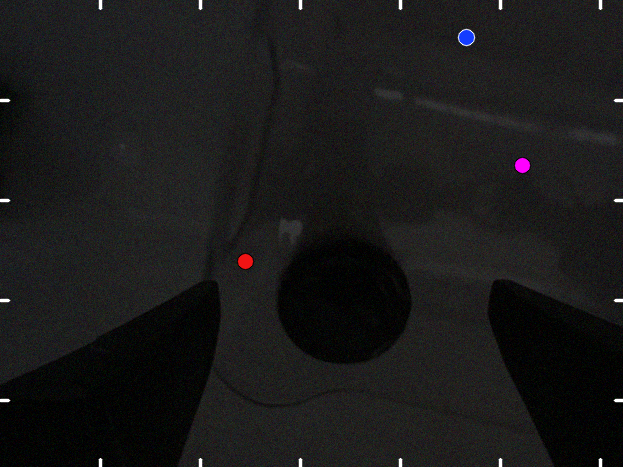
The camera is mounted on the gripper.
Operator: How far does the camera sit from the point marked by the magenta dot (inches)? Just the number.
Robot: 9.3
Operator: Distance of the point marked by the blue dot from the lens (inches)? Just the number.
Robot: 8.9
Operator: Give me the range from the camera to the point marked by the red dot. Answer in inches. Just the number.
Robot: 10.1
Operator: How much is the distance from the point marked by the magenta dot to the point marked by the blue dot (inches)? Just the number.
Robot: 3.0
